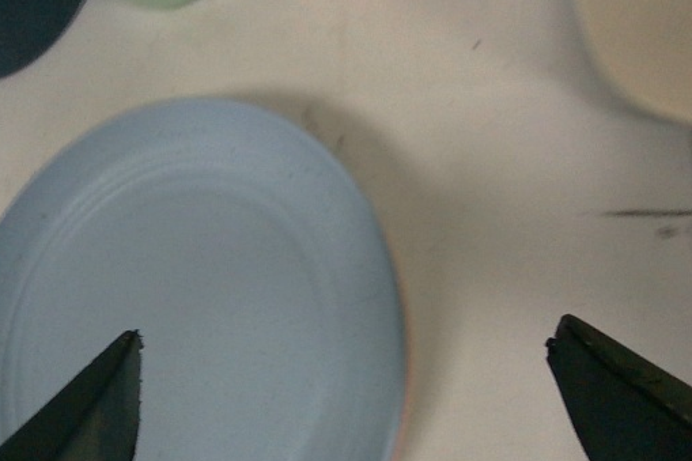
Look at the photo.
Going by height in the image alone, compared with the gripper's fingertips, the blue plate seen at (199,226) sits higher.
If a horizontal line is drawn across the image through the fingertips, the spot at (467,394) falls below it.
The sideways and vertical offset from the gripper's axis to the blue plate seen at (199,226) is 4.8 cm to the left and 7.0 cm down.
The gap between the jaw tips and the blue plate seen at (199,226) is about 17.5 cm.
